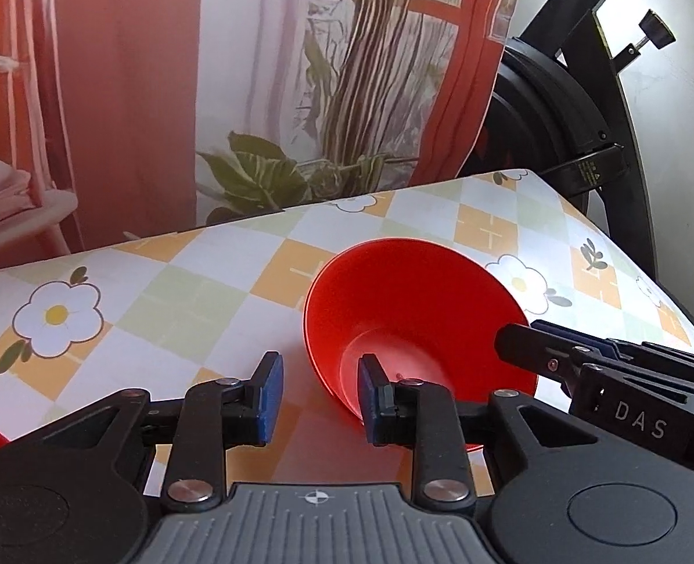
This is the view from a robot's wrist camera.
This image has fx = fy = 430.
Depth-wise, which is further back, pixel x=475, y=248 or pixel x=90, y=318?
That's pixel x=475, y=248.

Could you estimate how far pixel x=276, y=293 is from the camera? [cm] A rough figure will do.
It's roughly 26cm from the lens.

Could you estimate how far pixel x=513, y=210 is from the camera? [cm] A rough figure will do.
The camera is 38cm from pixel x=513, y=210.

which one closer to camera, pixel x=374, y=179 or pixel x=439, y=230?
Pixel x=439, y=230 is closer to the camera.

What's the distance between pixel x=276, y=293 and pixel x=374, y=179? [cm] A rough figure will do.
The distance is about 30cm.

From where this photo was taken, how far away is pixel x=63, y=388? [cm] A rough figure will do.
It's about 18cm away.

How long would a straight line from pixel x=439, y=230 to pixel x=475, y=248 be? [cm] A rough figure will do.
Looks like 3cm.

